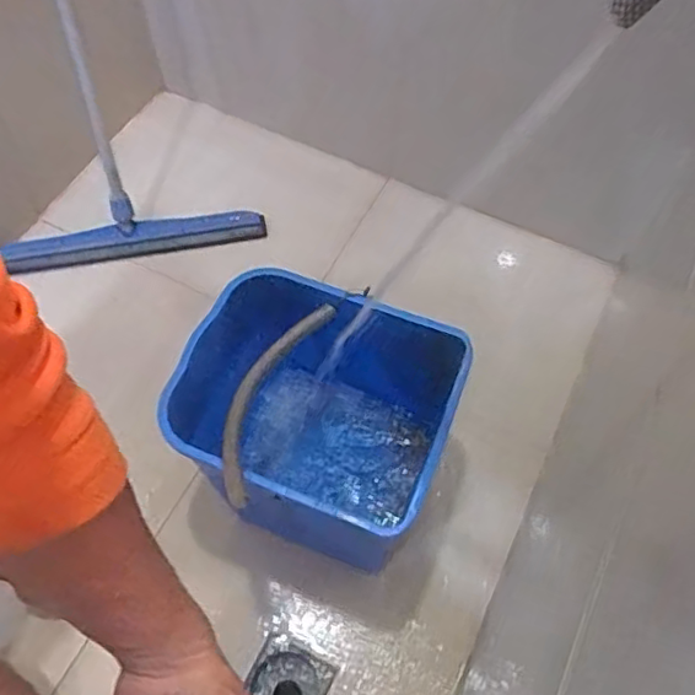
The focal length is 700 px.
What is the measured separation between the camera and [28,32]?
1103mm

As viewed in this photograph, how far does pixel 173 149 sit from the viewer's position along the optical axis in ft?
5.415

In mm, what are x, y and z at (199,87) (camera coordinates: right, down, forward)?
(-321, -563, 1515)

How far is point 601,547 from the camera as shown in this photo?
3.550 feet

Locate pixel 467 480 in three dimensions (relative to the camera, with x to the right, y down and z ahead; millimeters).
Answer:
(199, 222, 1162)

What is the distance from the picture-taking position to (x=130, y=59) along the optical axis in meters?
1.316

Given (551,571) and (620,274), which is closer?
(551,571)

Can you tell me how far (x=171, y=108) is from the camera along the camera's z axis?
5.353 feet

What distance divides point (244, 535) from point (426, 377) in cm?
38.4

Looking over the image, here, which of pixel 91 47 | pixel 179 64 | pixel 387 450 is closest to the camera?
pixel 387 450

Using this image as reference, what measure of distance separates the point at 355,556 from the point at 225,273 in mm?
594

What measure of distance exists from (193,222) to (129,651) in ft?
3.483

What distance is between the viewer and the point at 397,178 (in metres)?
1.449

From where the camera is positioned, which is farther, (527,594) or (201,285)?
(201,285)

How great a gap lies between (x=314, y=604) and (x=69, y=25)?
0.977 m

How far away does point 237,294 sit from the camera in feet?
3.347

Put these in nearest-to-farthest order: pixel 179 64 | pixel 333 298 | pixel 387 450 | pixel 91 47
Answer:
pixel 333 298, pixel 387 450, pixel 91 47, pixel 179 64

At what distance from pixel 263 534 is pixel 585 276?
28.84 inches

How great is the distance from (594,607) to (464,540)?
212 mm

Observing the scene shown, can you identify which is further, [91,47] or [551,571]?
[91,47]

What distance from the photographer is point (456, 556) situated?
1102 millimetres

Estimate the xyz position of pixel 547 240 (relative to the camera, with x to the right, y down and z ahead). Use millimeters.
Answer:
(395, -213, 1385)

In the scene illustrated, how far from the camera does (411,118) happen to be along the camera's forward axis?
118.7 cm
